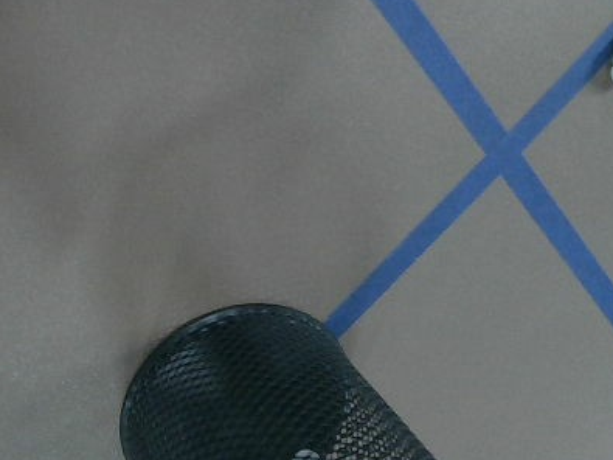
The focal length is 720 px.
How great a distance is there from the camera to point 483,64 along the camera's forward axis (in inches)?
9.24

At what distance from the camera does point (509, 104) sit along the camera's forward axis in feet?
0.799

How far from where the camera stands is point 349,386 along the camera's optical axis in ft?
0.683

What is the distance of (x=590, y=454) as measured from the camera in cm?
32.8

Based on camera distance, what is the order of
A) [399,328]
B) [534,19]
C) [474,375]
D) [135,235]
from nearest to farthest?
[135,235] → [534,19] → [399,328] → [474,375]

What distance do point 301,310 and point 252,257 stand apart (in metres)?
0.028

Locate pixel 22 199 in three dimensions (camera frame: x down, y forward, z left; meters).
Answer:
(-0.008, 0.192, 0.077)

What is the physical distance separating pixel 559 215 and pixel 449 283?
0.159 ft

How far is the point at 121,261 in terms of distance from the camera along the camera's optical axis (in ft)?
0.686

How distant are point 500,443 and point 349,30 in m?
0.185

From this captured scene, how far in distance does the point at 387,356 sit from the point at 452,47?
108 millimetres

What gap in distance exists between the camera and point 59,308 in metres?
0.206

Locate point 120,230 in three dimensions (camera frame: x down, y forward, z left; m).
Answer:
(0.000, 0.205, 0.054)

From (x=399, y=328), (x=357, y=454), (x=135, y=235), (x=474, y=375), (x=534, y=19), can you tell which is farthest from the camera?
(x=474, y=375)

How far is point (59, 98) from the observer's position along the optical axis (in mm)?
187

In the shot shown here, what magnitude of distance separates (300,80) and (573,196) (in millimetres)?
118

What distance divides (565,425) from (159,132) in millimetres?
220

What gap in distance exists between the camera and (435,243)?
25.2 centimetres

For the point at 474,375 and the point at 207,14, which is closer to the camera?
the point at 207,14

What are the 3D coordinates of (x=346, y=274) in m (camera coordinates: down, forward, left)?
(0.015, 0.242, -0.013)

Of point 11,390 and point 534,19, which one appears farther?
point 534,19

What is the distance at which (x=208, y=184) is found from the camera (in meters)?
0.211
